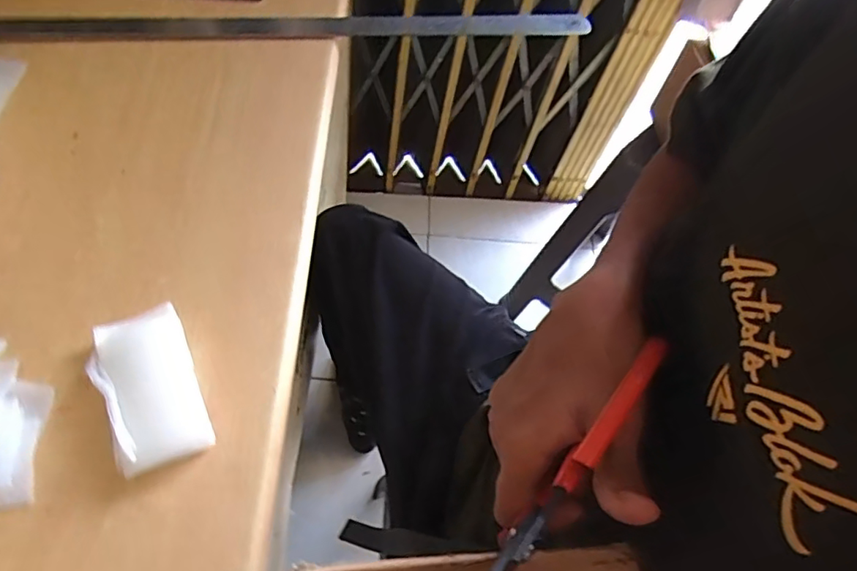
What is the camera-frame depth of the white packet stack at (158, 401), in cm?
32.8
